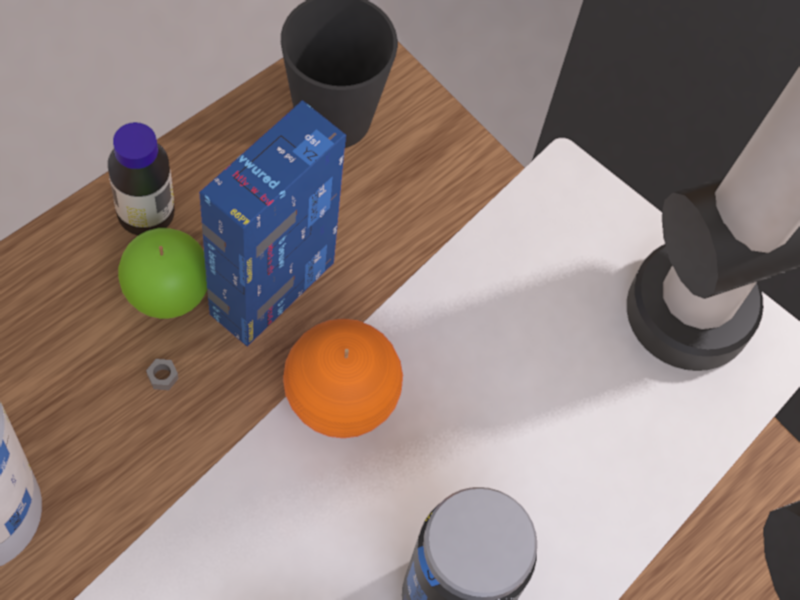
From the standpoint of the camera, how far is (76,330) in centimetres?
103.8

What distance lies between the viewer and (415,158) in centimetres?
112.4

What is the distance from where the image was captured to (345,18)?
3.539ft

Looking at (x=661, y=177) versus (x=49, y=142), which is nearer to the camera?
(x=661, y=177)

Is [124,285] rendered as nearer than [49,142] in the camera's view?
Yes

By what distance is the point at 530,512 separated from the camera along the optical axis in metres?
1.006

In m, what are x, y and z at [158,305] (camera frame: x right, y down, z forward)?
(-0.170, 0.004, 1.007)

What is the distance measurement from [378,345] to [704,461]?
25.6 centimetres

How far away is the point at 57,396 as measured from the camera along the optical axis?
101.5cm

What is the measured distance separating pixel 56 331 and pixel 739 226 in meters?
0.485

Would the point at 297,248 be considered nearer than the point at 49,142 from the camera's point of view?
Yes

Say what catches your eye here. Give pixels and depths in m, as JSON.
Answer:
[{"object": "nut", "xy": [160, 366], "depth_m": 1.025}, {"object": "box", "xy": [272, 221], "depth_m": 0.912}]

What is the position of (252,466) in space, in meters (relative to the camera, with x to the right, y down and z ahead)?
(-0.103, 0.117, 1.004)

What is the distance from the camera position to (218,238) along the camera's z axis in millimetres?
923

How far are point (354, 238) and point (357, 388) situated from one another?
6.61 inches

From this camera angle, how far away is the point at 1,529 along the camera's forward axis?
0.908 m

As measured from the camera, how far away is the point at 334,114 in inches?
41.81

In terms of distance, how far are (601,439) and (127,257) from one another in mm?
363
